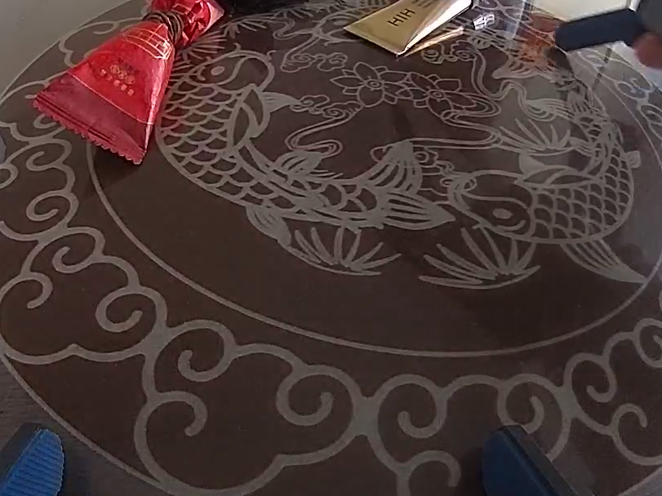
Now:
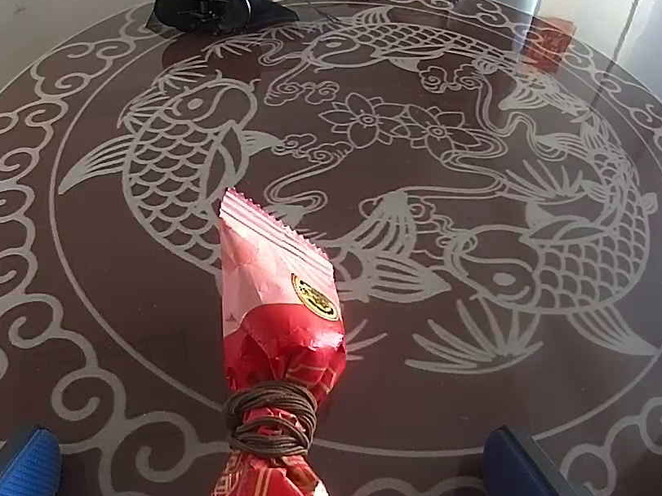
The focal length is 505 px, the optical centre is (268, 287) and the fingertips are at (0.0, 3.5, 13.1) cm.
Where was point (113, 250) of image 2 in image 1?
[150, 190]
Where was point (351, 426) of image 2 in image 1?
[374, 329]
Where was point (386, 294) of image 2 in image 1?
[398, 223]
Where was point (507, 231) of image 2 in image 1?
[503, 175]
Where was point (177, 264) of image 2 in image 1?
[210, 199]
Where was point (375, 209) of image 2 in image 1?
[384, 155]
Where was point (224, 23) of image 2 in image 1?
[239, 3]
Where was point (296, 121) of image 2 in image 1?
[310, 84]
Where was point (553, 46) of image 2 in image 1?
[541, 26]
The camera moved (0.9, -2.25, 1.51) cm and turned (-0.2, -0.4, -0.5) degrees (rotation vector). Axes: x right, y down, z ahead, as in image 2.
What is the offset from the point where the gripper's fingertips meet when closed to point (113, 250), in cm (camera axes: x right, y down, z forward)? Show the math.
Same point in image 1: (150, 190)
Lens distortion: small
Corrected for the turn = (150, 190) rotated by (0.2, 0.4, 0.5) degrees = (154, 187)
Disparity in y = 187 - 250 = -63 px
Pixels from centre = 187 - 287 = -100 px
Depth = (focal length * move down - pixels from centre * move ahead) / disparity = (505 * (-2.25) - (-100) * 1.51) / (-63) = (-1136.25 - (-151)) / (-63) = -985.25 / (-63) = 15.6 cm
Right of the camera: about -5.0 cm
Down from the camera: about -1.2 cm
Offset = (right, down, depth) - fingertips = (-5.0, -1.2, 15.6) - (0.0, 3.5, 13.1) = (-5.0, -4.7, 2.5) cm
Between the fingers? no
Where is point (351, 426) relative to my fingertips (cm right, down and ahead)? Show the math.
Same point in image 1: (374, 329)
Lens distortion: small
Corrected for the turn = (374, 329) rotated by (0.2, 0.4, 0.5) degrees = (377, 328)
Disparity in y = 328 - 426 = -98 px
Pixels from centre = 328 - 287 = 41 px
Depth = (focal length * move down - pixels from centre * move ahead) / disparity = (505 * (-2.25) - 41 * 1.51) / (-98) = (-1136.25 - 61.91) / (-98) = -1198.16 / (-98) = 12.2 cm
Right of the camera: about 2.1 cm
Down from the camera: about 3.5 cm
Offset = (right, down, depth) - fingertips = (2.1, 3.5, 12.2) - (0.0, 3.5, 13.1) = (2.1, 0.0, -0.9) cm
Between the fingers? maybe
